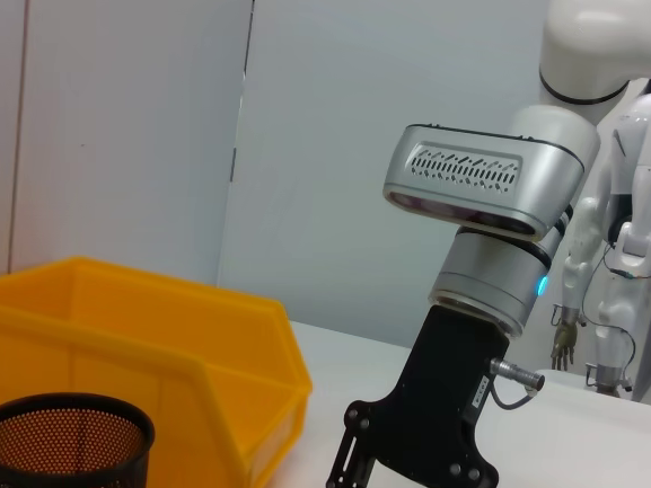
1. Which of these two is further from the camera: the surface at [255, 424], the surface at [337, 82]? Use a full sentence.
Of the surface at [255, 424] and the surface at [337, 82], the more remote from the camera is the surface at [337, 82].
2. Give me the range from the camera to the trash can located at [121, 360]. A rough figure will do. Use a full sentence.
Judging by eye, the trash can located at [121, 360] is 411 millimetres from the camera.
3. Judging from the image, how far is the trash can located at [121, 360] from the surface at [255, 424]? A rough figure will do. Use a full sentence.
From the trash can located at [121, 360] to the surface at [255, 424] it is 151 millimetres.
